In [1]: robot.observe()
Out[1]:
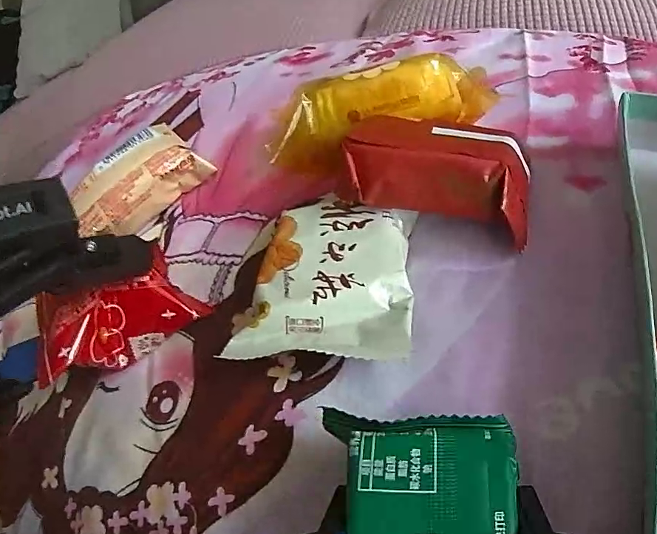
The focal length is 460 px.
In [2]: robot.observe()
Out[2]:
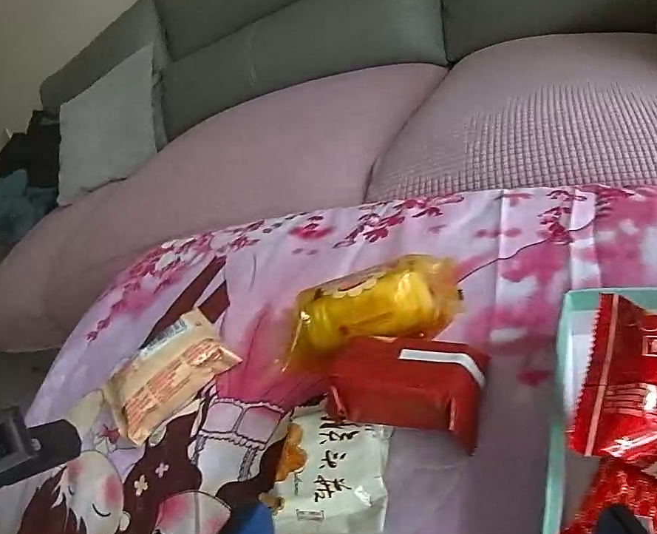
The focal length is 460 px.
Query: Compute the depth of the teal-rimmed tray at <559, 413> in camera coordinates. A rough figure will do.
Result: 159 mm
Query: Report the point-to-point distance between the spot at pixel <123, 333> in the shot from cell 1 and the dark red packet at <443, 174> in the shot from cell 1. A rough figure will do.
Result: 141 mm
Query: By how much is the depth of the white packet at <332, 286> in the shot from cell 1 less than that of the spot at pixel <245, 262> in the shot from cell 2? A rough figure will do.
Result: 247 mm
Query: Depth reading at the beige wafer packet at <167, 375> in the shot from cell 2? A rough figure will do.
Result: 275 mm
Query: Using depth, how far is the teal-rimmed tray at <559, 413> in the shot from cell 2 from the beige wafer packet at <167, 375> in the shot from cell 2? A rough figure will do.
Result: 230 mm
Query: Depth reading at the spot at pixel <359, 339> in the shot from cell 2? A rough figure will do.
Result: 229 mm
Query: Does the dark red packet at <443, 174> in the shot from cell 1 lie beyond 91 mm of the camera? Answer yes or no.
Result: Yes
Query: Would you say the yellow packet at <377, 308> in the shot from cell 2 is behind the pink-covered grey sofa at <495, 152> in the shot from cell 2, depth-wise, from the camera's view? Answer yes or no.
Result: No
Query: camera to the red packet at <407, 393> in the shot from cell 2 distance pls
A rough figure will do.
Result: 189 mm
